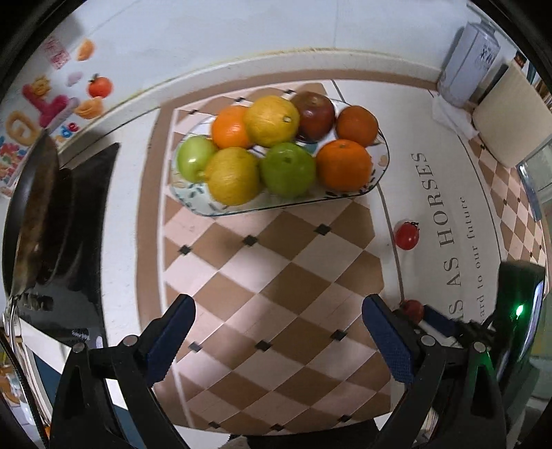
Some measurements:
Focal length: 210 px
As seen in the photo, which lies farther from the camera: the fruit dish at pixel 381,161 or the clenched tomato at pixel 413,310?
I'd go with the fruit dish.
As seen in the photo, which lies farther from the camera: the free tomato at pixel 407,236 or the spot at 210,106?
I'd go with the spot at 210,106.
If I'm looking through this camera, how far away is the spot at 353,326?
The spot at 353,326 sits about 0.209 meters away.
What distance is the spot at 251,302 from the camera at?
0.225 meters or so.
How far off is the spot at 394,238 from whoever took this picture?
Its depth is about 0.225 meters.
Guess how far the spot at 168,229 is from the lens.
0.253 meters from the camera.
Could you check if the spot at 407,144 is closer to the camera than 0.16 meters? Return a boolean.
false
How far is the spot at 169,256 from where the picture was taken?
It's 0.245 meters away.
